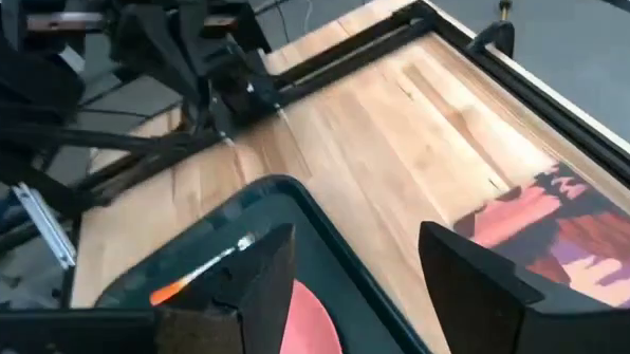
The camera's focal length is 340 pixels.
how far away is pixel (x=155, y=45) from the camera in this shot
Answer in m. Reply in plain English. Approximately 0.270 m.
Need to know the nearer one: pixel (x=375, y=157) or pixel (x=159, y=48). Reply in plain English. Pixel (x=159, y=48) is the nearer one.
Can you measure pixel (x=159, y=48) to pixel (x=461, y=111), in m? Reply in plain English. About 0.398 m, straight-line.
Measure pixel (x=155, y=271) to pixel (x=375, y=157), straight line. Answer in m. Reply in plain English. Approximately 0.357 m.
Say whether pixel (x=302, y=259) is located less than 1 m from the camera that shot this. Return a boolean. true
